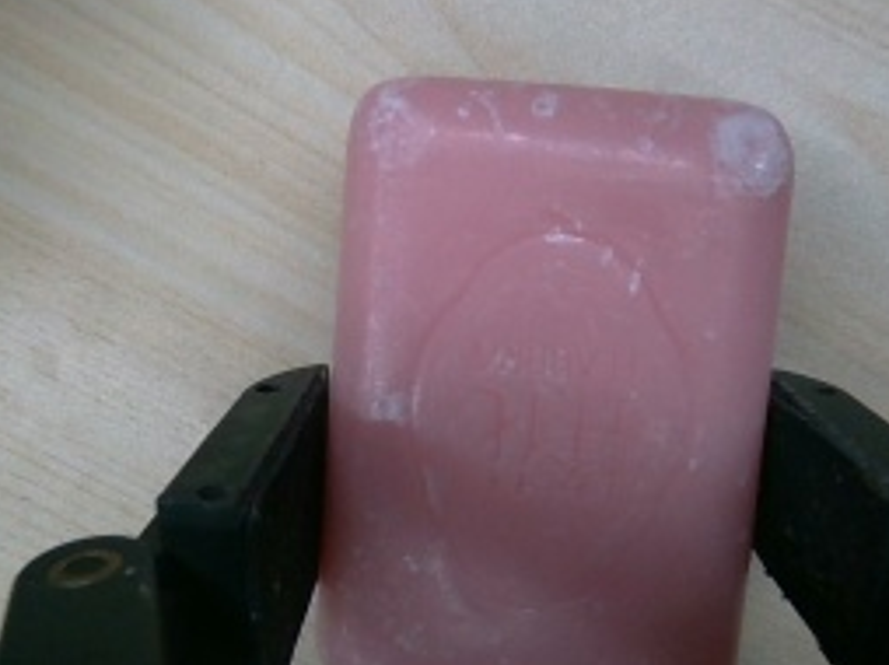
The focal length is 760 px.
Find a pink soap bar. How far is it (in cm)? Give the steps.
Location: (568, 211)
Edge pixels: (332, 381), (761, 420)
Apparent size = √((761 - 332)² + (420 - 381)²) = 431 px
Physical size ≈ 4.8 cm
Distance = focal length × physical size / apparent size = 760 × 4.8 / 431 = 8.5 cm
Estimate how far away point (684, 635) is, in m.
0.085
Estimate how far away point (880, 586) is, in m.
0.069
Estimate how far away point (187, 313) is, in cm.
11.6
